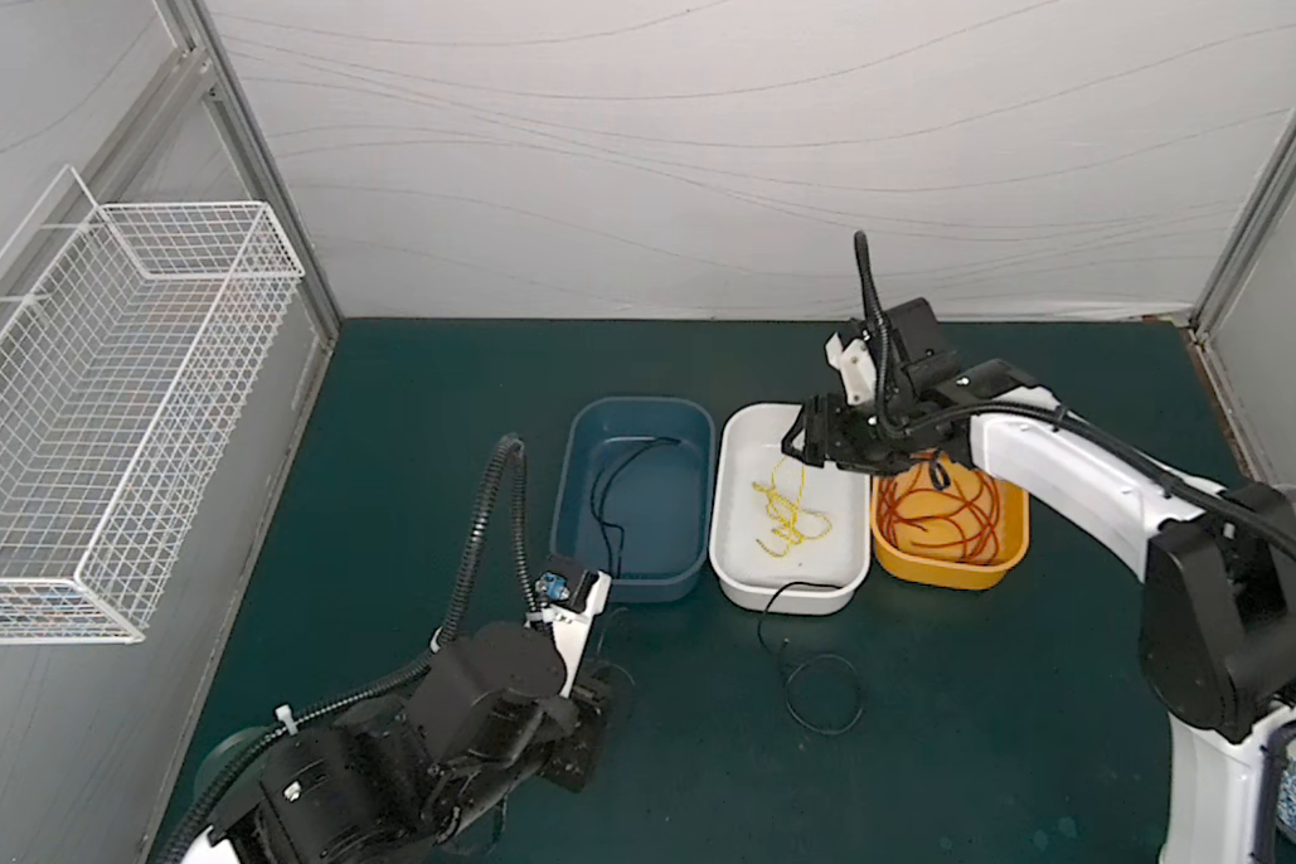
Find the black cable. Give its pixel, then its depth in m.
(661, 437), 1.100 m
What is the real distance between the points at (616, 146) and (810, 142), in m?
0.23
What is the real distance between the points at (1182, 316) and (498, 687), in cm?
113.3
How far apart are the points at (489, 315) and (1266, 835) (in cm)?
107.9
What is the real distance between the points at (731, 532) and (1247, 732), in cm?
56.9
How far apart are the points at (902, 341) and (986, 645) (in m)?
0.38
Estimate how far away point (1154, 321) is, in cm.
128.4
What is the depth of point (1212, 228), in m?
1.17
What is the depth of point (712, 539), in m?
0.95
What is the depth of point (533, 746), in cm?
52.6
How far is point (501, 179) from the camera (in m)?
1.09
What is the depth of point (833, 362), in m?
0.91
